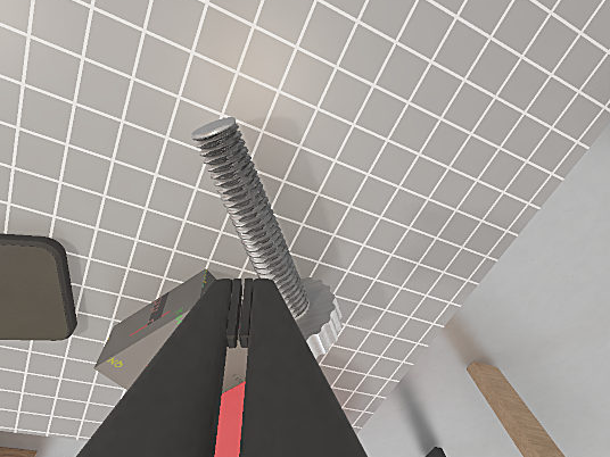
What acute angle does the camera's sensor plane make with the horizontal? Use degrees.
~32°

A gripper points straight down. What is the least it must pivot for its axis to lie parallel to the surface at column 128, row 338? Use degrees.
~0°

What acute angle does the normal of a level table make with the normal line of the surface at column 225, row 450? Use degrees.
~76°

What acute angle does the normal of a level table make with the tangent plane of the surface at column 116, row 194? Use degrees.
~90°

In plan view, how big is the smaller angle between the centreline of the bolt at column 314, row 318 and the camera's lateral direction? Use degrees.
~73°

